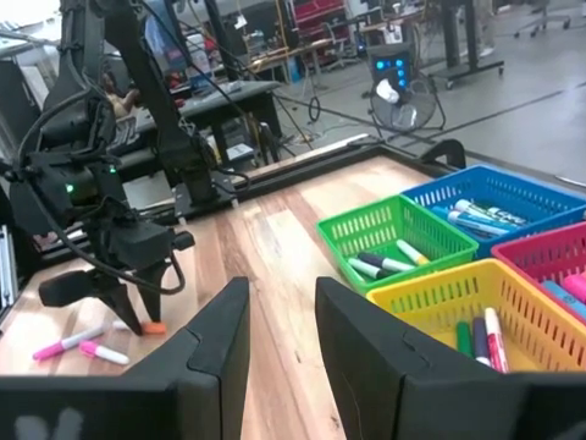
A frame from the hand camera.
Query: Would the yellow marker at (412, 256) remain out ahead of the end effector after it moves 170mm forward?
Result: yep
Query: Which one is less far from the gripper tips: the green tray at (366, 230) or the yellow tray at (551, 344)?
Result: yellow tray
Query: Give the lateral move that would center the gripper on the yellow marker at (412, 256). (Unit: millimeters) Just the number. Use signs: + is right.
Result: +176
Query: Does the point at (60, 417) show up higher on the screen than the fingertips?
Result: nope
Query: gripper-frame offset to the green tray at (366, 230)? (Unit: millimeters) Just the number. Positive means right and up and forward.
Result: [+139, -124, +354]
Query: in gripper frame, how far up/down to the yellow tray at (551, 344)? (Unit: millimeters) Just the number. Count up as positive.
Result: -119
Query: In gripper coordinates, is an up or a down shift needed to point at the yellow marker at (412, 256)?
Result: down
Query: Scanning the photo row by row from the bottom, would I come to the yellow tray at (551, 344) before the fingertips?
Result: yep
